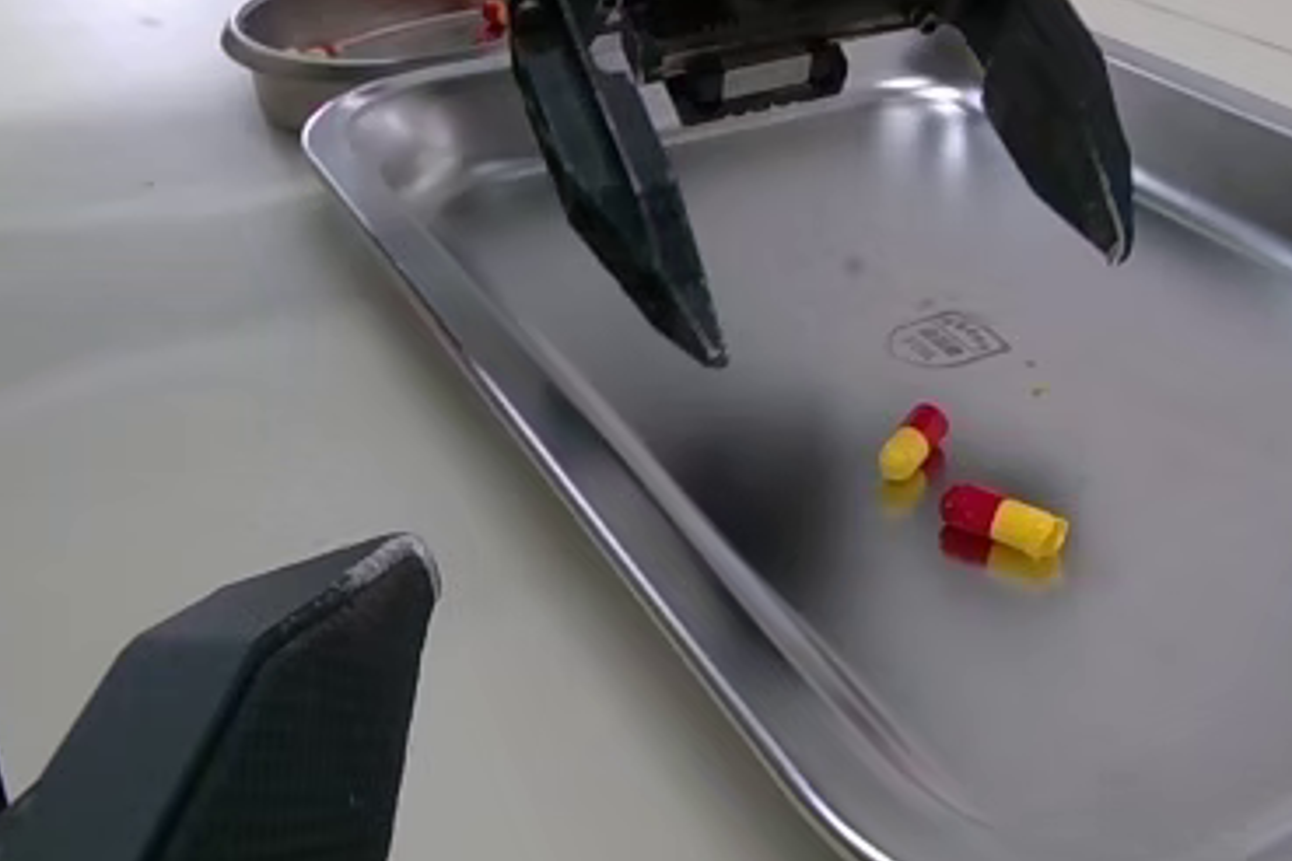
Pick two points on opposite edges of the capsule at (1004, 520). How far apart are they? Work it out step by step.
Physical size ≈ 2.2 cm
Edges: (943, 498), (1062, 541)
Size in the image = √((1062 - 943)² + (541 - 498)²) = 127 px
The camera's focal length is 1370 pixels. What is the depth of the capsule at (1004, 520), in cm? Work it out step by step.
Depth = focal length × physical size / size in the image = 1370 × 2.2 / 127 = 23.7 cm
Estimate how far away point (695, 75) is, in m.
0.27
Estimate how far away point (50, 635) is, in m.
0.22
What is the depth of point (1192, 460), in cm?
25.6
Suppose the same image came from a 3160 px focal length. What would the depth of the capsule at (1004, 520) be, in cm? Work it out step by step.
Depth = focal length × physical size / size in the image = 3160 × 2.2 / 127 = 54.7 cm
